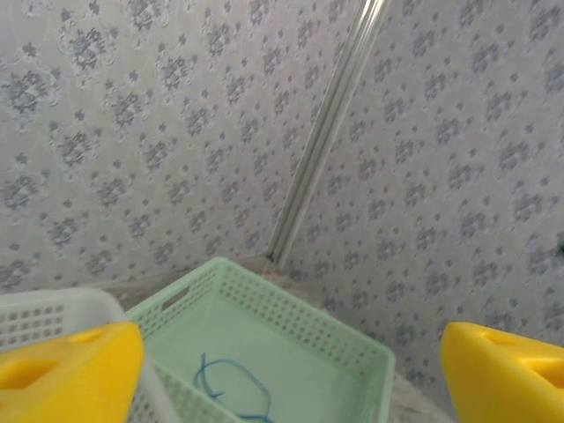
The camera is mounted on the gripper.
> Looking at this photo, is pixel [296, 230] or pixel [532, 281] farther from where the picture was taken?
Pixel [296, 230].
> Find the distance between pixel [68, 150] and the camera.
45.4 cm.
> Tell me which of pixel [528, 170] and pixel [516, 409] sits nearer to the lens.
Pixel [516, 409].
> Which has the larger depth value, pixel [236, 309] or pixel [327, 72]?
Pixel [327, 72].
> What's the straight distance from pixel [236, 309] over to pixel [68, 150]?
36.6 cm.
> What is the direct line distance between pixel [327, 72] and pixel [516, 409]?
73.4 cm.
